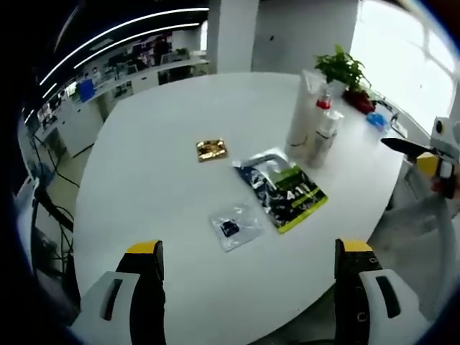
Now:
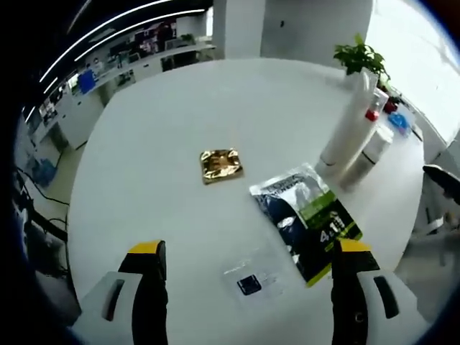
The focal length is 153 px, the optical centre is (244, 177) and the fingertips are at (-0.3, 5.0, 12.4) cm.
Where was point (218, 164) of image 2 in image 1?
[209, 149]
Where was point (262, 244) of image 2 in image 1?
[241, 199]
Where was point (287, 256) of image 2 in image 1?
[261, 207]
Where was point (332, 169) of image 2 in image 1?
[298, 151]
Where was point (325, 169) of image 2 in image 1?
[290, 149]
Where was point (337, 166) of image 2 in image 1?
[301, 147]
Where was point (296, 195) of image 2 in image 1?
[267, 167]
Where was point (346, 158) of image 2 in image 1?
[304, 138]
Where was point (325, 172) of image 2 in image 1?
[293, 153]
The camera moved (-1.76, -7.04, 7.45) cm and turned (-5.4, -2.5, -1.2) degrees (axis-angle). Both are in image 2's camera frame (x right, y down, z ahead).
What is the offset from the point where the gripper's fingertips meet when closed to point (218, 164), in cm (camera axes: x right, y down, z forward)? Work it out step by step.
In image 1: (209, 149)
Lens distortion: small
With the camera's turn undone = (209, 149) rotated by (5.4, 2.5, 1.2) degrees = (216, 133)
Parallax in y = 133 - 164 = -31 px
Pixels from centre = 133 - 177 = -44 px
Depth = (focal length × move down - pixels from centre × move ahead) / parallax = (153 × (-7.04) - (-44) × 7.45) / (-31) = (-1077.12 - (-327.8)) / (-31) = -749.32 / (-31) = 24.2 cm
Right of the camera = (x - centre x) × depth / focal length = (218 - 244) × 24.2 / 153 = -4.1 cm
Down from the camera = (y - centre y) × depth / focal length = (164 - 177) × 24.2 / 153 = -2.1 cm
From the fingertips = (right, down, depth) - fingertips = (-4.1, -2.1, 24.2) - (-0.3, 5.0, 12.4) = (-3.8, -7.1, 11.8) cm
Between the fingers? no
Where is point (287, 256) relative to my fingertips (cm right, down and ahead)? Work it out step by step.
In image 1: (261, 207)
Lens distortion: too large to triangulate
Depth by eye ≈ 16.3 cm
Right of the camera ≈ 5.3 cm
Down from the camera ≈ 9.7 cm
From the fingertips = (right, down, depth) - fingertips = (5.3, 9.7, 16.3) - (-0.3, 5.0, 12.4) = (5.6, 4.7, 3.9) cm
Between the fingers? no
